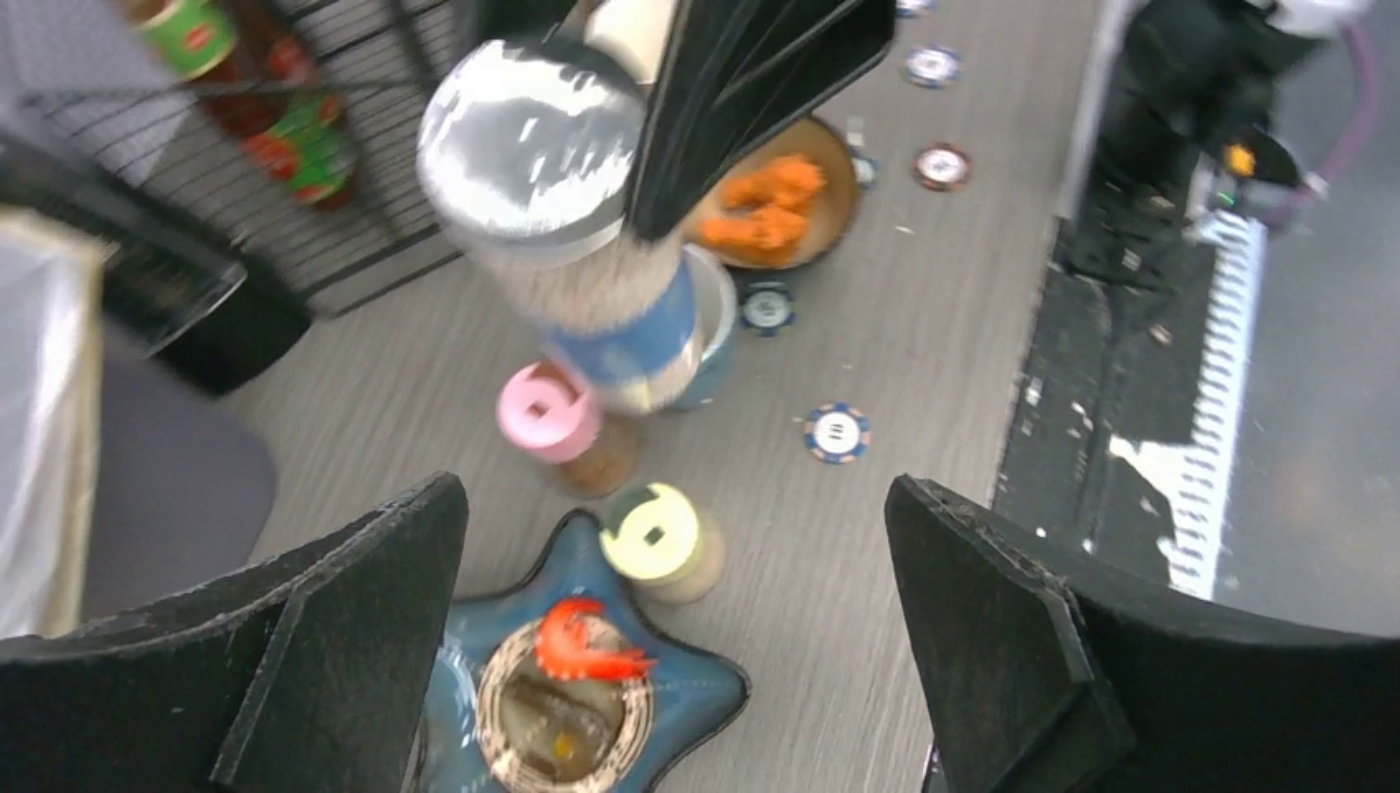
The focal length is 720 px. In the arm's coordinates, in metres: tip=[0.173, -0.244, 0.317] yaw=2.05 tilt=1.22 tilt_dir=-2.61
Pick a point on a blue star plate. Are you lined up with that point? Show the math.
Blue star plate: pixel (710, 681)
Spot straight below the gripper: (754, 596)
Error right in the image: about -0.024 m
Error up in the image: about -0.047 m
Image right, in the arm's axes = (cos(yaw), sin(yaw)) = (cos(2.05), sin(2.05)) = (-0.461, 0.887)
Image up, in the arm's axes = (-sin(yaw), cos(yaw)) = (-0.887, -0.461)
Move = error right * image right + error up * image up = -0.024 * (-0.461, 0.887) + (-0.047) * (-0.887, -0.461) = (0.053, 0.000) m
Target = tip + move = (0.173, -0.244) + (0.053, 0.000) = (0.226, -0.244) m
Length of the move = sqrt(0.053^2 + 0.000^2) = 0.053 m
Lined up (within 0.02 m)? 0.053 >= 0.02, so no
